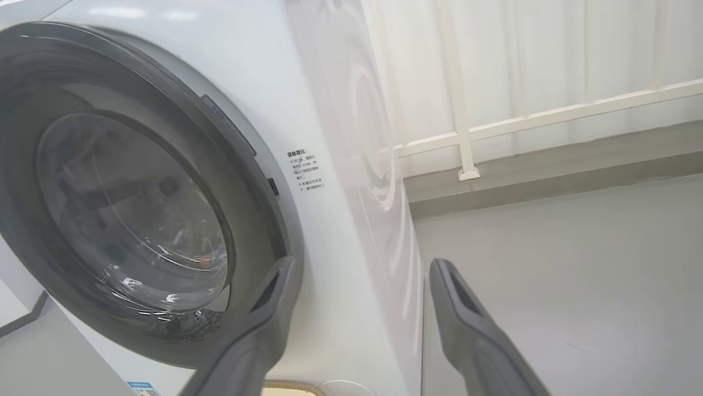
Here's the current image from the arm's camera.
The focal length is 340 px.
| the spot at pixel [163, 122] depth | 345 mm |
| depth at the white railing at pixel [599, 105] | 1132 mm |
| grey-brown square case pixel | not in this picture |
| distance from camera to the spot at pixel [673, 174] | 1011 mm |
